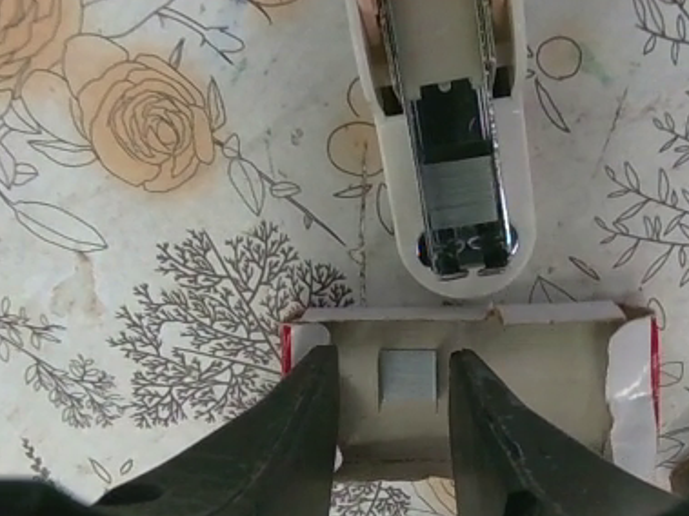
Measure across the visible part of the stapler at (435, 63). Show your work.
Actual size ≈ 2.6 cm
Opposite edges: (359, 69), (518, 57)
Size in the image = √((518 - 359)² + (69 - 57)²) = 159 px
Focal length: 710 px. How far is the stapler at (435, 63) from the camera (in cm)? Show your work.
Depth = focal length × actual size / size in the image = 710 × 2.6 / 159 = 11.6 cm
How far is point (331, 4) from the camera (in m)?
0.133
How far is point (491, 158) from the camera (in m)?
0.124
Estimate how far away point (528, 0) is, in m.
0.131
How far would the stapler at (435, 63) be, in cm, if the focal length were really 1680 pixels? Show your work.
Depth = focal length × actual size / size in the image = 1680 × 2.6 / 159 = 27.5 cm
